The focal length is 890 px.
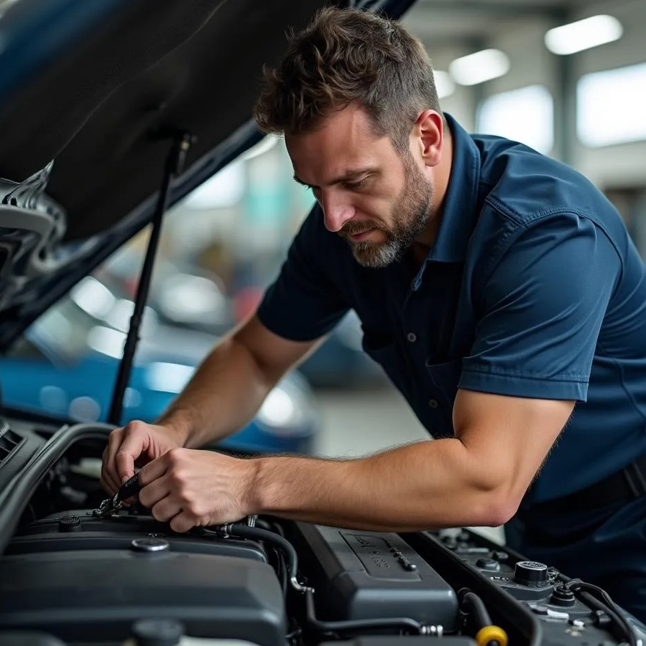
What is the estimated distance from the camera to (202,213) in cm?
1720

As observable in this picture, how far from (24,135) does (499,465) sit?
2.31ft

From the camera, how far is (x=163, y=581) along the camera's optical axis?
0.93 meters

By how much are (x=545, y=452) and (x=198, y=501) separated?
18.4 inches

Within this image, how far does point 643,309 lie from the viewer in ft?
4.72

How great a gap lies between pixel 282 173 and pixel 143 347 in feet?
37.5

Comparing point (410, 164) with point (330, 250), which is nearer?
point (410, 164)

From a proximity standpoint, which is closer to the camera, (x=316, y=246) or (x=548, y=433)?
(x=548, y=433)

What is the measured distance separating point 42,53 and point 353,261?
32.2 inches

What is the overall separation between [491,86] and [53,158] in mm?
11853

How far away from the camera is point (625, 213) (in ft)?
31.4

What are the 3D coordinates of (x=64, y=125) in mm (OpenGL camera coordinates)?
(-318, 243, -1093)

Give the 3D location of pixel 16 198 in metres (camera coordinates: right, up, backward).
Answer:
(-0.43, 0.17, -1.24)

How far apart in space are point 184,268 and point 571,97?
6442mm

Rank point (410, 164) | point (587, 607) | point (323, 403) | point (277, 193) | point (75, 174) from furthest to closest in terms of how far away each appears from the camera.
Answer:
point (277, 193)
point (323, 403)
point (75, 174)
point (410, 164)
point (587, 607)

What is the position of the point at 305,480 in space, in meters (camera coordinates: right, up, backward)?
(-0.02, -0.20, -1.15)

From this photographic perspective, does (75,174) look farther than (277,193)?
No

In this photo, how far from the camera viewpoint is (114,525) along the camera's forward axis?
1.16 metres

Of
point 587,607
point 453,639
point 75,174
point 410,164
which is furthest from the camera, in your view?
point 75,174

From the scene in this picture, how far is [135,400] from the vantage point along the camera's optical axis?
3.53 m

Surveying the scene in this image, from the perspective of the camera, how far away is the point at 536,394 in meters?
1.18

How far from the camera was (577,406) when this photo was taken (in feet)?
4.62

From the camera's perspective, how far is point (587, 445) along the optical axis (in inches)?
55.5
